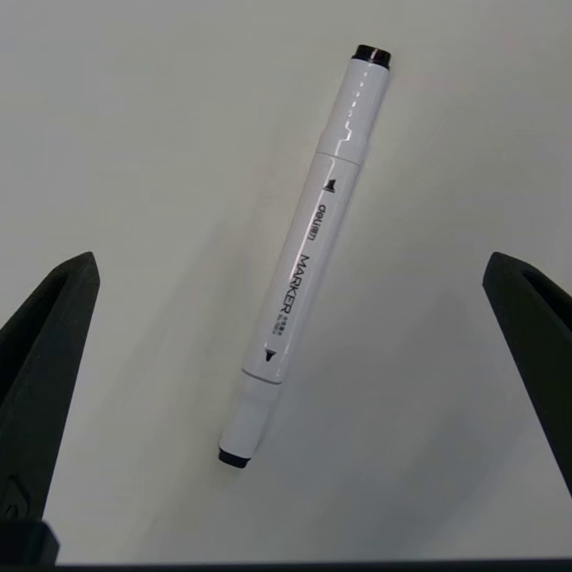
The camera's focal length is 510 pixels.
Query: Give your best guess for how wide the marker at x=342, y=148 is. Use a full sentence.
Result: To fit around the marker at x=342, y=148, the fingers should spread 0.6 inches.
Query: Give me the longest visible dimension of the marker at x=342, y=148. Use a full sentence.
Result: The longest side of the marker at x=342, y=148 is approximately 6.0 inches.
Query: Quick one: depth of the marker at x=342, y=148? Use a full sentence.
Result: The depth at the marker at x=342, y=148 is 6.7 inches.
